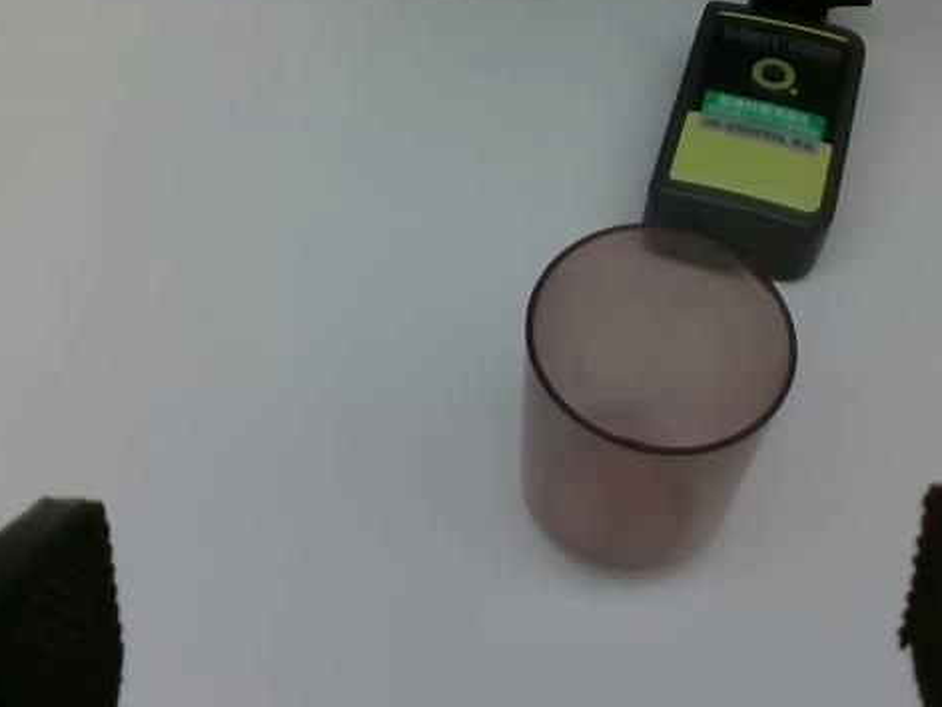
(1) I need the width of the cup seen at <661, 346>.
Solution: I'd estimate 6.3 centimeters.
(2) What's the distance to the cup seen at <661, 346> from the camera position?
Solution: I'd say 36.2 centimeters.
